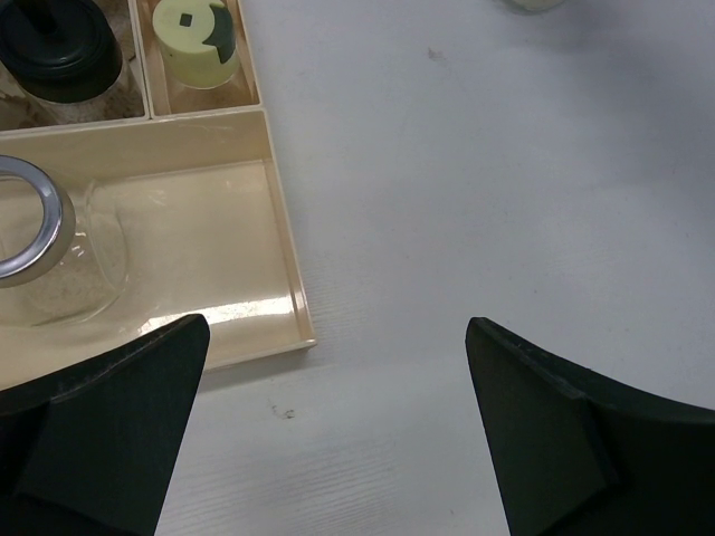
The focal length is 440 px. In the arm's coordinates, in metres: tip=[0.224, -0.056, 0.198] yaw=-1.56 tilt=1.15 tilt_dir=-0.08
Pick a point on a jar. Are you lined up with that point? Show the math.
Jar: at (63, 248)
Where the gripper would land if it went straight down: (297, 360)
Offset right in the picture: about -0.129 m
Offset up in the picture: about 0.048 m
Picture right, in the arm's axes = (cos(yaw), sin(yaw)) = (cos(-1.56), sin(-1.56)) = (0.011, -1.000)
Picture up, in the arm's axes = (-sin(yaw), cos(yaw)) = (1.000, 0.011)
Move = offset right * picture right + offset up * picture up = -0.129 * (0.011, -1.000) + 0.048 * (1.000, 0.011) = (0.047, 0.130) m
Goal = tip + move = (0.224, -0.056) + (0.047, 0.130) = (0.271, 0.074) m
Distance to move = sqrt(0.047^2 + 0.130^2) = 0.138 m
Lined up (within 0.02 m)? 0.138 >= 0.02, so no
